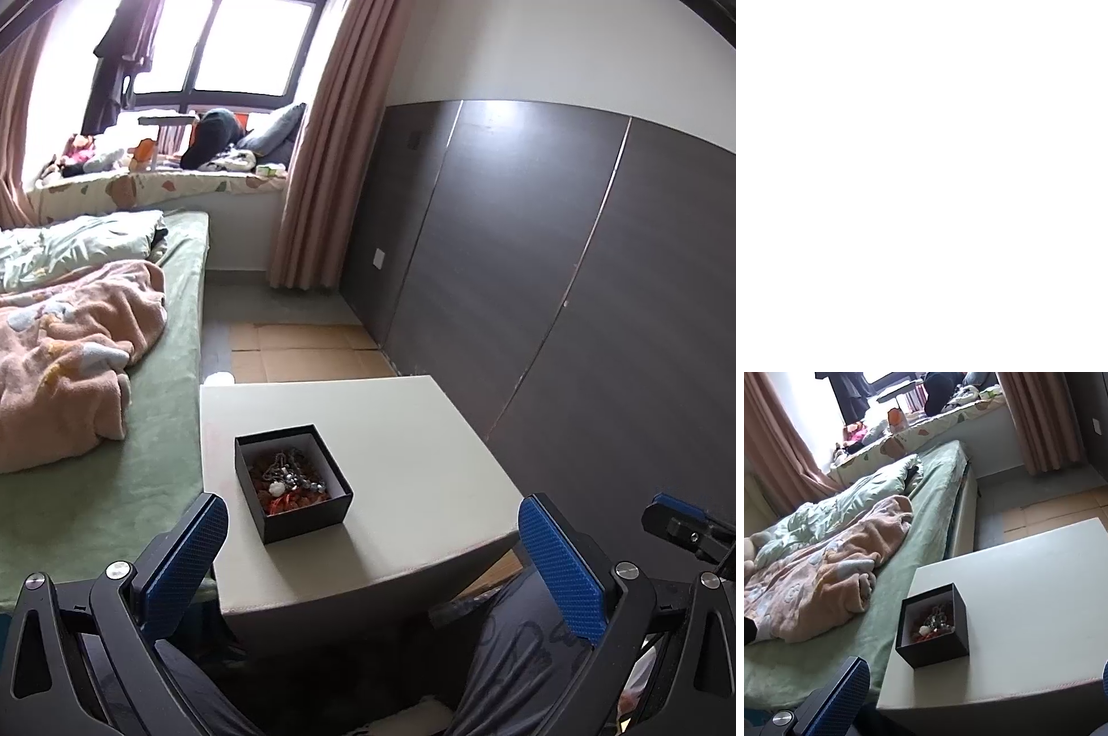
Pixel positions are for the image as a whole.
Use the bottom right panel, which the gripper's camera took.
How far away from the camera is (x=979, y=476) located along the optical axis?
2.02m

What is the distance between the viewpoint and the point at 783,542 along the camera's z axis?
1.40 metres

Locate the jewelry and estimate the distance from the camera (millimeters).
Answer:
[936, 626], 453 millimeters

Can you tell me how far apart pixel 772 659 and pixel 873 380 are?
2.87 metres

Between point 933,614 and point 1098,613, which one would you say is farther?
point 933,614

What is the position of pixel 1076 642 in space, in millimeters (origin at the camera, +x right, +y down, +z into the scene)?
(203, 120, 326)

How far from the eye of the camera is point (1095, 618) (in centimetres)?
33.7

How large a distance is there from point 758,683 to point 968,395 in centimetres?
205.6

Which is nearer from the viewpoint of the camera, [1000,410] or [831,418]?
[1000,410]

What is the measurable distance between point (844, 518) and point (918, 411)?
5.617ft

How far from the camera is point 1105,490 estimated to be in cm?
133.5

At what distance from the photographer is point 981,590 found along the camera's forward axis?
51.7 centimetres

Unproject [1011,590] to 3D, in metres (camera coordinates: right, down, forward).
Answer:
(0.151, 0.064, 0.477)

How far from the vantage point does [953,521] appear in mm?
1187

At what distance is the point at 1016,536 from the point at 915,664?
111.4 cm

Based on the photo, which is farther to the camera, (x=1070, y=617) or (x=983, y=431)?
(x=983, y=431)

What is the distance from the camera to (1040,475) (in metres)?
1.84

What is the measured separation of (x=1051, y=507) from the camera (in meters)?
1.45
